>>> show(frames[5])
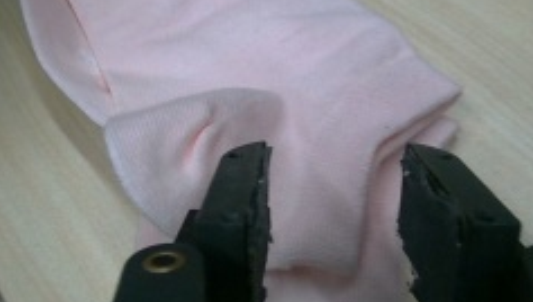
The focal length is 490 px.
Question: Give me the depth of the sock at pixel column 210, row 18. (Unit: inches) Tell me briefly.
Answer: About 6.2 inches from the camera.

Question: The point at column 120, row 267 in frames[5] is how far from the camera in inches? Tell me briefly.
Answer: Depth: 5.7 inches.

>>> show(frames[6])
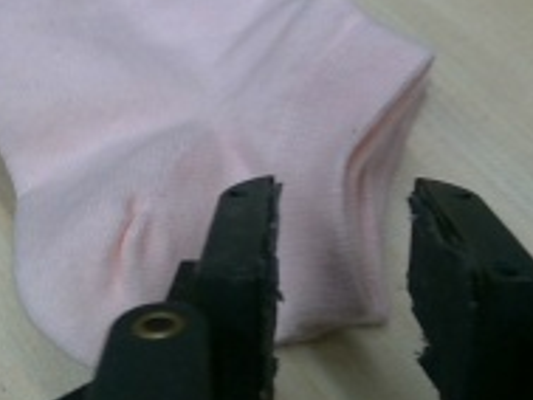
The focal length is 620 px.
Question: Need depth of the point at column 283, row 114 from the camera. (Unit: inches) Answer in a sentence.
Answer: It's roughly 4.7 inches from the lens.

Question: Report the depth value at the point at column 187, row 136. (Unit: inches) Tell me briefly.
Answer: 4.8 inches from the camera.

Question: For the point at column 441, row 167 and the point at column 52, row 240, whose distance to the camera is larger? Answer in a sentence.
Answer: I think the point at column 441, row 167.

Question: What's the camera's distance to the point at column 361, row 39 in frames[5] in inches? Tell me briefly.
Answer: Close to 5.1 inches.

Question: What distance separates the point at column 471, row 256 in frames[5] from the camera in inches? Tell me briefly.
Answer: 2.6 inches.

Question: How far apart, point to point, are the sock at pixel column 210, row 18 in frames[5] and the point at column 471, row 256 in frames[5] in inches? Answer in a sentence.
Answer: They're about 4.6 inches apart.

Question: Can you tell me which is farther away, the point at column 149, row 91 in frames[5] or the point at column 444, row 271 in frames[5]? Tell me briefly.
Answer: the point at column 149, row 91 in frames[5]

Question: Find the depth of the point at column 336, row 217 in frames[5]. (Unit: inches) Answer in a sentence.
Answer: It's roughly 4.1 inches from the lens.

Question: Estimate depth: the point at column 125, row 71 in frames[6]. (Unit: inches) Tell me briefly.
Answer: 5.4 inches.

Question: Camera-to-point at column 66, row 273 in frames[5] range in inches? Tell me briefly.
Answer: Somewhere near 5.8 inches.

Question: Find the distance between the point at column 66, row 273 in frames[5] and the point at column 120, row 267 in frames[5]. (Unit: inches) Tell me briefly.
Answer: 0.7 inches

